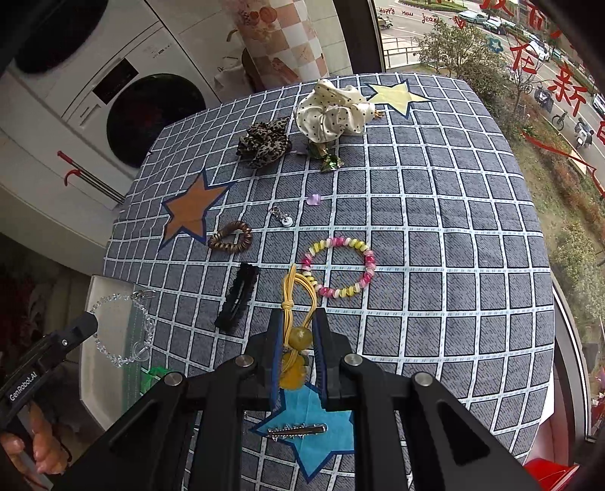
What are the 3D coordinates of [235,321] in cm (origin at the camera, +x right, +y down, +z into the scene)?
(-6.7, 7.1, 24.4)

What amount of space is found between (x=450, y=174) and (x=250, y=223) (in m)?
0.259

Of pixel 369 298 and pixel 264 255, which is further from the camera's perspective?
pixel 264 255

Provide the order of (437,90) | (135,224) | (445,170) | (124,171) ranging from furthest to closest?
(124,171)
(135,224)
(437,90)
(445,170)

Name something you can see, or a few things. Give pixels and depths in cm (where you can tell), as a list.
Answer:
- white tray [111,306]: 33.5 cm
- silver clip [297,430]: 18.0 cm
- chain [125,329]
- yellow hair tie [299,302]
- counter [454,227]: 20.5 cm
- white scrunchie [333,110]: 22.8 cm

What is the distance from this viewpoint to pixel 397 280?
0.211 m

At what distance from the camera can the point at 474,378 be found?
0.149 m

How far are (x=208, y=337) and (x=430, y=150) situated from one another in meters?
0.365

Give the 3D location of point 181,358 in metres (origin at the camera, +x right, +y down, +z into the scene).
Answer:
(-0.148, 0.130, 0.254)

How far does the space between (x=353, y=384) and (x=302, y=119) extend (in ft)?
0.910

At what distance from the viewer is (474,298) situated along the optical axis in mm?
176

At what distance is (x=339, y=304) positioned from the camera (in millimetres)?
221

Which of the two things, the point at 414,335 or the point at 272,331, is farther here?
the point at 414,335

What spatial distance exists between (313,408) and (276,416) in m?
0.041

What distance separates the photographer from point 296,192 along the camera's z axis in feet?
0.931

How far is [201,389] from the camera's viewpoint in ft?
0.204

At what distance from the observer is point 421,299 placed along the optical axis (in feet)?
0.645

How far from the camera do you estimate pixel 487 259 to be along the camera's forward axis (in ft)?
0.597
